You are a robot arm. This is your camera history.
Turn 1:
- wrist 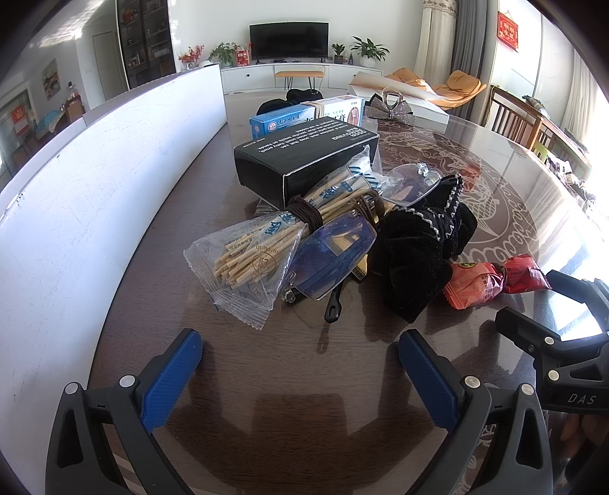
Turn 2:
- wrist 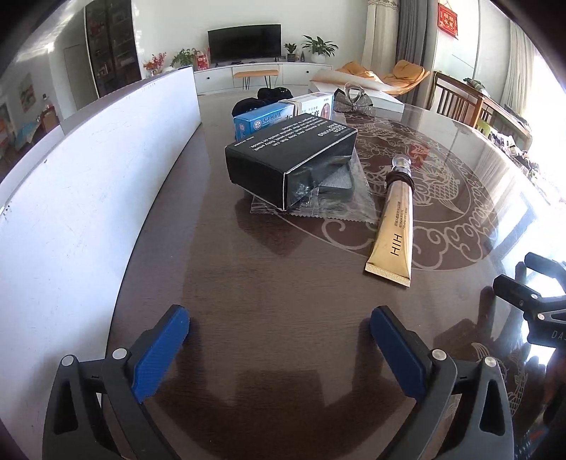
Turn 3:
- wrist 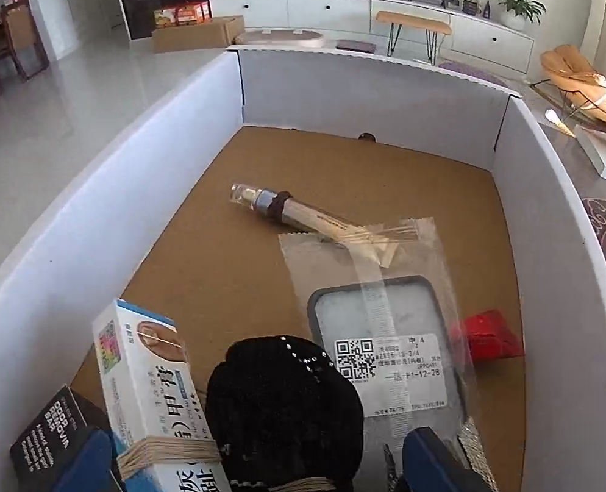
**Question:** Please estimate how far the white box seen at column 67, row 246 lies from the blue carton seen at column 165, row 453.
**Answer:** 15.0 cm.

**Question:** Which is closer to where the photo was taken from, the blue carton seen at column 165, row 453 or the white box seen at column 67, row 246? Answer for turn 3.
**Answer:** The blue carton.

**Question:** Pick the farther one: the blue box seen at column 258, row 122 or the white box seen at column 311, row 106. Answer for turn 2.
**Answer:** The white box.

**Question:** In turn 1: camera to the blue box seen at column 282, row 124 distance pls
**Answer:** 17.6 cm.

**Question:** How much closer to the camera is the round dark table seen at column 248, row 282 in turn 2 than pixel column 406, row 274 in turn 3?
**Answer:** 6.6 cm.

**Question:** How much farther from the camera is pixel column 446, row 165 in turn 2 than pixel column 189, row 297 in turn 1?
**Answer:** 10.2 cm.

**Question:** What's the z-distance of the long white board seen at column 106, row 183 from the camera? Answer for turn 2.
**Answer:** 10.7 cm.

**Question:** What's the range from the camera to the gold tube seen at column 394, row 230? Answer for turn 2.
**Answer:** 13.9 cm.

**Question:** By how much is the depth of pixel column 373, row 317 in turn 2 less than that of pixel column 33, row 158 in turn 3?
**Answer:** 147.7 cm.

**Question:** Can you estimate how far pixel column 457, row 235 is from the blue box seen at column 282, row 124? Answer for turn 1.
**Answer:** 16.4 cm.

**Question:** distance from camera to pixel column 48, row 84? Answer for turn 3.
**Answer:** 250.2 cm.

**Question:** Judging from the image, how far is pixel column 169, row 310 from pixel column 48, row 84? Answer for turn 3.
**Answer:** 341.1 cm.

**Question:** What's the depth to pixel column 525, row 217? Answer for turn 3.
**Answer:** 26.6 cm.

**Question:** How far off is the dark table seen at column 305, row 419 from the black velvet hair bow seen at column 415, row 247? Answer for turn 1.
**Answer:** 9.6 cm.

